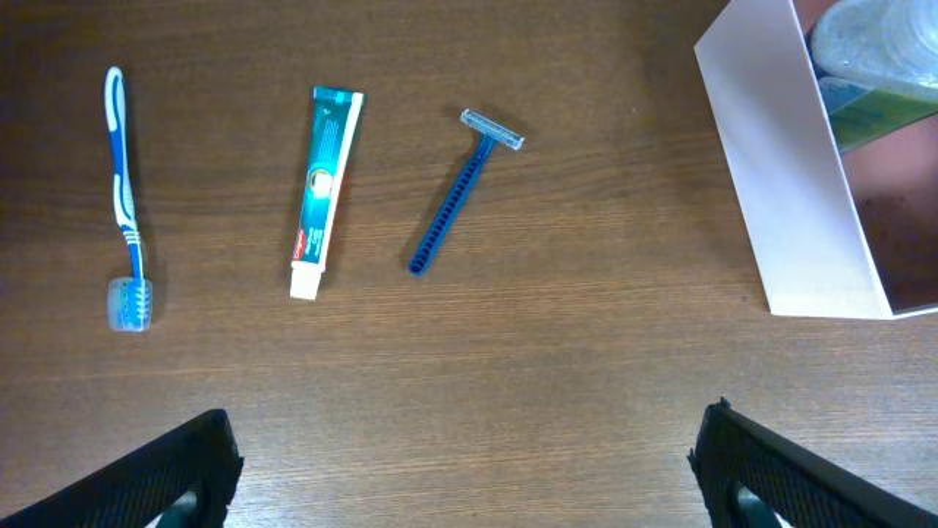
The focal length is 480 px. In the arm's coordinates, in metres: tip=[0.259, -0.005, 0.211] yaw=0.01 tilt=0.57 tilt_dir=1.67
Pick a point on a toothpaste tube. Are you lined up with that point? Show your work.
Toothpaste tube: pixel (337, 103)
Where the gripper would land: (486, 352)
Gap right in the image ≈ -0.103 m
Gap up in the image ≈ 0.168 m
Image right, in the arm's axes = (cos(yaw), sin(yaw)) = (cos(0.01), sin(0.01)) = (1.000, 0.010)
Image up, in the arm's axes = (-sin(yaw), cos(yaw)) = (-0.010, 1.000)
Move = gap right × image right + gap up × image up = -0.103 × (1.000, 0.010) + 0.168 × (-0.010, 1.000) = (-0.105, 0.167) m
Goal = tip + move = (0.259, -0.005) + (-0.105, 0.167) = (0.154, 0.162) m
Distance to move = √((-0.105)² + 0.167²) = 0.197 m
Lined up (within 0.02 m)? 0.197 ≥ 0.02, so no
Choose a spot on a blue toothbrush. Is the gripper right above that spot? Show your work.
Blue toothbrush: pixel (128, 288)
Where the gripper would land: (486, 352)
Gap right in the image ≈ -0.241 m
Gap up in the image ≈ 0.039 m
Image right, in the arm's axes = (cos(yaw), sin(yaw)) = (cos(0.01), sin(0.01)) = (1.000, 0.010)
Image up, in the arm's axes = (-sin(yaw), cos(yaw)) = (-0.010, 1.000)
Move = gap right × image right + gap up × image up = -0.241 × (1.000, 0.010) + 0.039 × (-0.010, 1.000) = (-0.241, 0.037) m
Goal = tip + move = (0.259, -0.005) + (-0.241, 0.037) = (0.018, 0.032) m
Distance to move = √((-0.241)² + 0.037²) = 0.244 m
Lined up (within 0.02 m)? 0.244 ≥ 0.02, so no
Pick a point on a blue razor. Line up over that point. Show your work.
Blue razor: pixel (493, 131)
Where the gripper would land: (486, 352)
Gap right in the image ≈ 0.003 m
Gap up in the image ≈ 0.145 m
Image right, in the arm's axes = (cos(yaw), sin(yaw)) = (cos(0.01), sin(0.01)) = (1.000, 0.010)
Image up, in the arm's axes = (-sin(yaw), cos(yaw)) = (-0.010, 1.000)
Move = gap right × image right + gap up × image up = 0.003 × (1.000, 0.010) + 0.145 × (-0.010, 1.000) = (0.002, 0.145) m
Goal = tip + move = (0.259, -0.005) + (0.002, 0.145) = (0.261, 0.140) m
Distance to move = √(0.002² + 0.145²) = 0.145 m
Lined up to begin with (within 0.02 m)? 0.145 ≥ 0.02, so no
